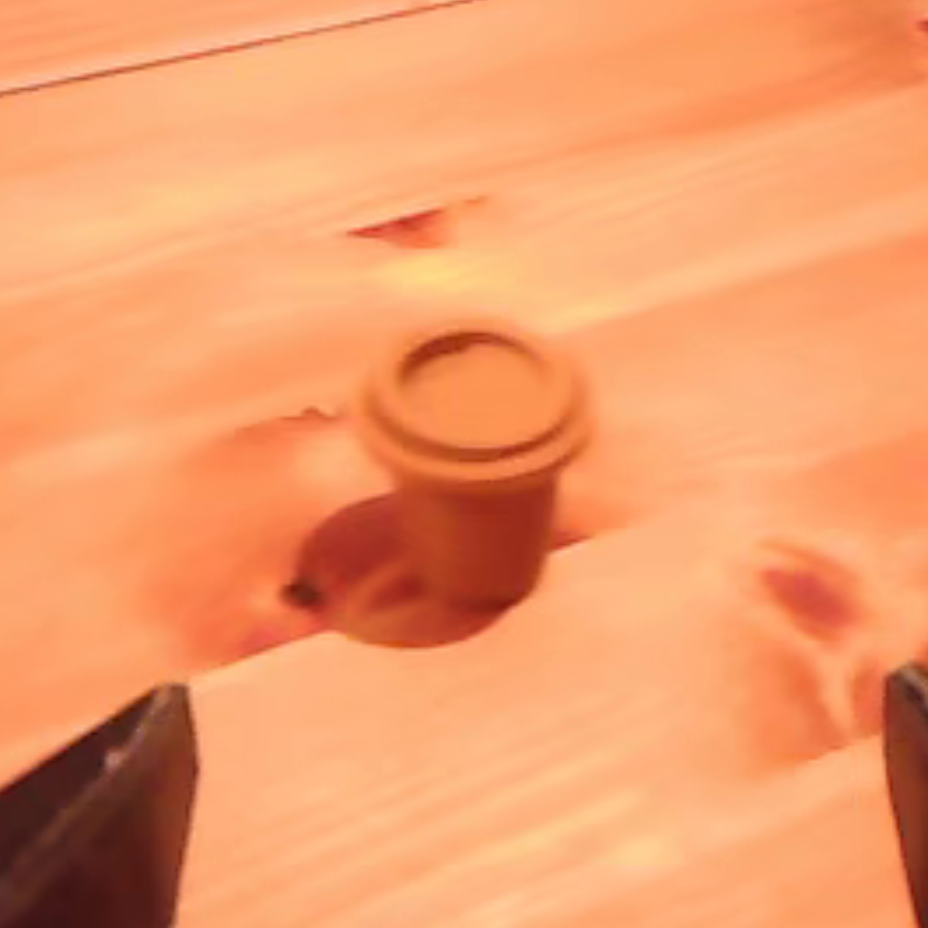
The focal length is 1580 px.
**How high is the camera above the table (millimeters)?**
151 millimeters

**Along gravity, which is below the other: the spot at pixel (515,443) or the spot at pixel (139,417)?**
the spot at pixel (139,417)

